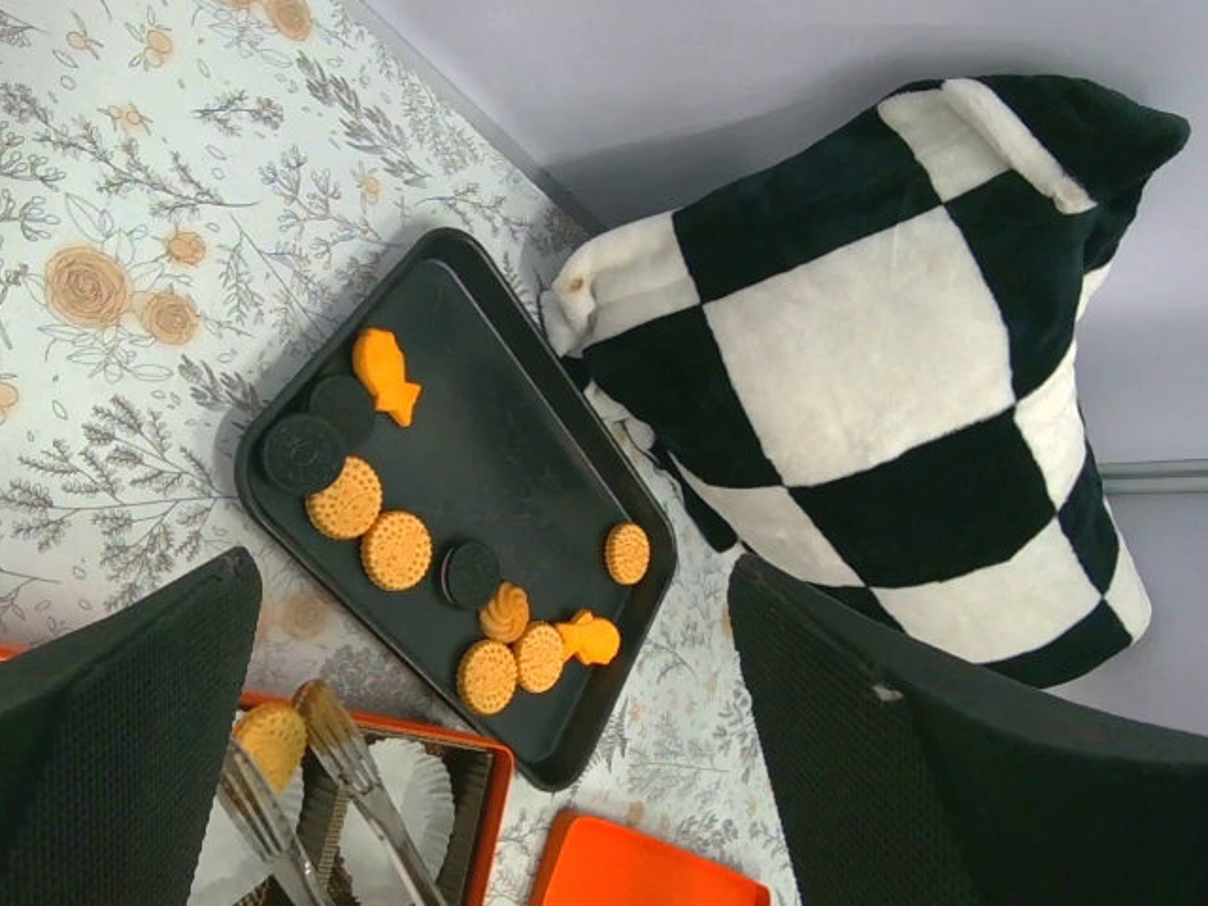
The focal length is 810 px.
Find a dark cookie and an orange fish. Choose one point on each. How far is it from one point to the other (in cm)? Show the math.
Dark cookie: at (301, 452), depth ≈ 44.1 cm
Orange fish: at (378, 357), depth ≈ 48.5 cm
Gap across the image ≈ 6.7 cm
Depth gap = 48.5 - 44.1 = 4.4 cm
Total distance = sqrt(gap across the image^2 + depth gap^2) = sqrt(6.7^2 + 4.4^2) = 8.0 cm
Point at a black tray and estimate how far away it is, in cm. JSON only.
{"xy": [506, 467], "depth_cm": 57.4}
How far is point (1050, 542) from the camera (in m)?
0.622
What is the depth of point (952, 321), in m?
0.489
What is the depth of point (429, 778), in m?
0.495
